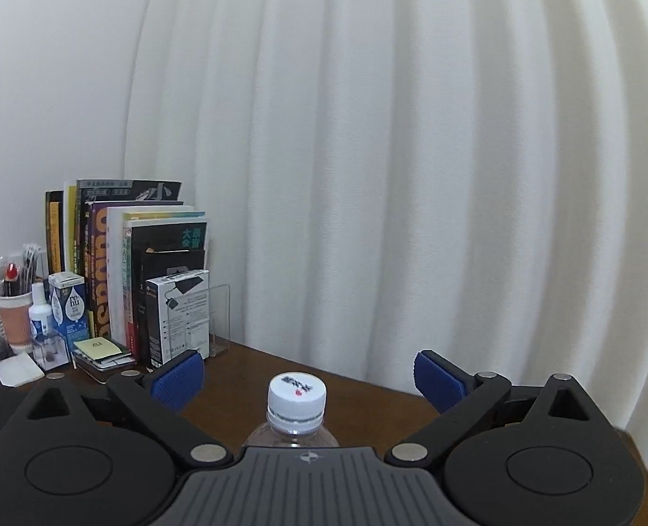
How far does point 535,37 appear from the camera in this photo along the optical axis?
0.360m

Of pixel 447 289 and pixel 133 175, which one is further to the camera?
pixel 133 175

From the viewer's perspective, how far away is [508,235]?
0.427 metres

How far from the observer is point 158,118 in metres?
0.672

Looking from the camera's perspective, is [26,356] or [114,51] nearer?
[26,356]

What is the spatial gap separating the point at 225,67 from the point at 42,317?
0.557 metres

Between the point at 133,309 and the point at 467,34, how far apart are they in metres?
0.656

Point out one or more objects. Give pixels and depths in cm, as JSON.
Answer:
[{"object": "white curtain", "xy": [404, 160], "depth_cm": 47.0}, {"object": "cap", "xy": [297, 394], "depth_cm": 15.9}]

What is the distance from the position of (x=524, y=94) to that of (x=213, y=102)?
1.758 ft

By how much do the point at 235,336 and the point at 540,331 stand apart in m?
0.526

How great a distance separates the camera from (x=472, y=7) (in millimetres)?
391

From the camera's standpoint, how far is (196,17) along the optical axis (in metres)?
0.590

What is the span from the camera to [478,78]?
41.0 cm

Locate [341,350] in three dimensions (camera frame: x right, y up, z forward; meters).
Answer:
(0.030, -0.142, 0.550)

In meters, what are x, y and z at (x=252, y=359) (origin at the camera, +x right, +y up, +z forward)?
(-0.121, -0.163, 0.562)

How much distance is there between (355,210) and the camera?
51.2 cm

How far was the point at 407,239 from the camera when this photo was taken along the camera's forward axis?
481mm

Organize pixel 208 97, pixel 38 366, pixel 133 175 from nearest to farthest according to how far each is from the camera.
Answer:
pixel 38 366 → pixel 208 97 → pixel 133 175
